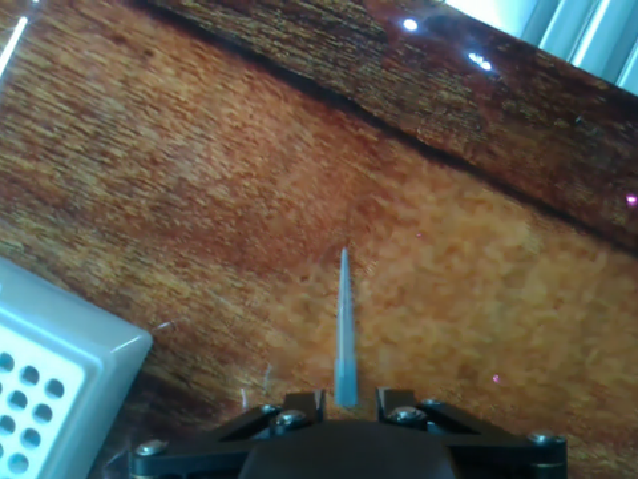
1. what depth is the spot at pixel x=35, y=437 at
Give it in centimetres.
It's 23.4 cm away.
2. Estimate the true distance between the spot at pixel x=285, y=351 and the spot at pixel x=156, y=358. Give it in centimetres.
Best guess: 6.0 cm.
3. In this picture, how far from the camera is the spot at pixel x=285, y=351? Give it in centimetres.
The depth is 27.9 cm.
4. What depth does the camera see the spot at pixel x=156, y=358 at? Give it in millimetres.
About 285 mm.
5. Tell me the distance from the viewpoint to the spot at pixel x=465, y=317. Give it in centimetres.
It's roughly 27.1 cm from the lens.
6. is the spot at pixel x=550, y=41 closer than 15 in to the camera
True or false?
True.
